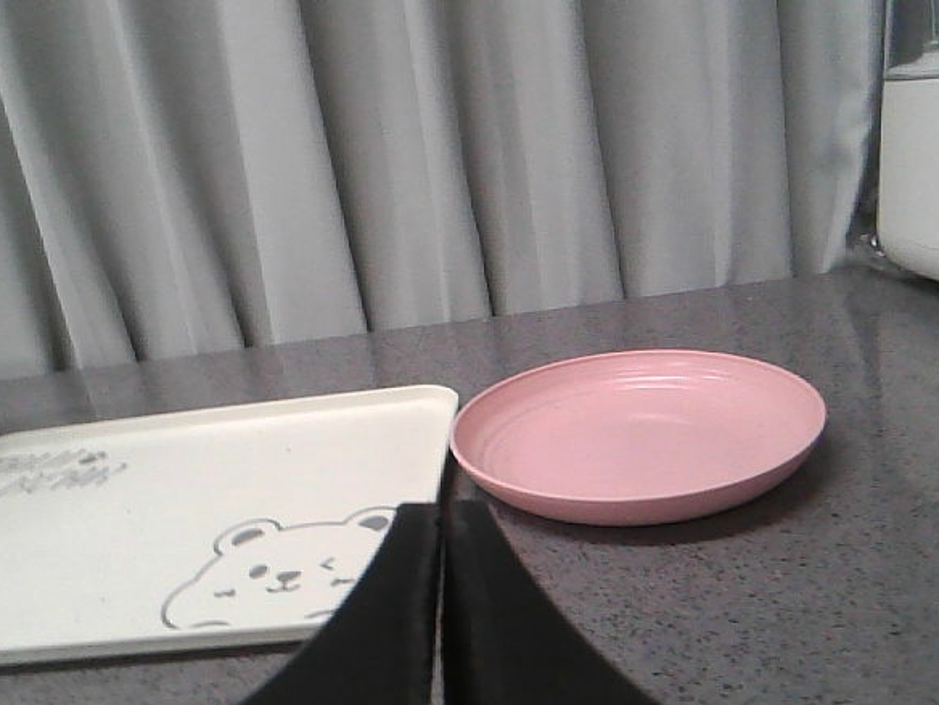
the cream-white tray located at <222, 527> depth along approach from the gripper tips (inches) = 11.0
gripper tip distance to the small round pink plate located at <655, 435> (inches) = 14.1
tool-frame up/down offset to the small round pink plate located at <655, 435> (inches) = 5.2 down
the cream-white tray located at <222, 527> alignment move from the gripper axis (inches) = 4.7 to the left, 6.8 down
